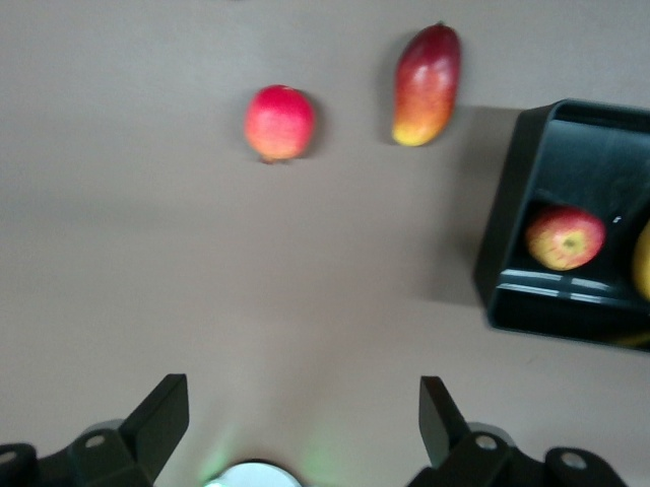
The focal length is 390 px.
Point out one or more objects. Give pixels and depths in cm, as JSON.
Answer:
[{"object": "pink-red round fruit", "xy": [279, 123], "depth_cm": 40.5}, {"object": "red-and-yellow mango-like fruit", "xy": [427, 84], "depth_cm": 39.2}, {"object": "apple", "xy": [566, 238], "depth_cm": 42.9}]

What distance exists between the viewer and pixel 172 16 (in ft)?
1.454

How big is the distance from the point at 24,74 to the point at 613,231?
75.6 cm

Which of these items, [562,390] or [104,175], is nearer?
[104,175]

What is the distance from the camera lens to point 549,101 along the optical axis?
44.2 cm

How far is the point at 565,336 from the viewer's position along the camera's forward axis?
1.423 feet

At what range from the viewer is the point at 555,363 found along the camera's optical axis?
56.0cm

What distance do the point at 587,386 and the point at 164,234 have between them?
0.643 m

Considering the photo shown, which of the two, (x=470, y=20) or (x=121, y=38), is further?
(x=121, y=38)

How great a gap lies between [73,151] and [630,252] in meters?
0.728

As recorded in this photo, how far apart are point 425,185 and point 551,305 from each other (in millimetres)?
230

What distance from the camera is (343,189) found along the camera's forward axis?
1.628 feet

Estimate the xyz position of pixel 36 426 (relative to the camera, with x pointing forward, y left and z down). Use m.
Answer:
(0.693, 0.518, 0.317)

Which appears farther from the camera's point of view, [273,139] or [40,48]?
[40,48]

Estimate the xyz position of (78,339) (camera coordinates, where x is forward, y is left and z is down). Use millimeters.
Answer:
(617, 395, 145)

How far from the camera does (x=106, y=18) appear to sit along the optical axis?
0.450m

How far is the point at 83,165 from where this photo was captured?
1.689 feet

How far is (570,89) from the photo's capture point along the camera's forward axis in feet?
1.431
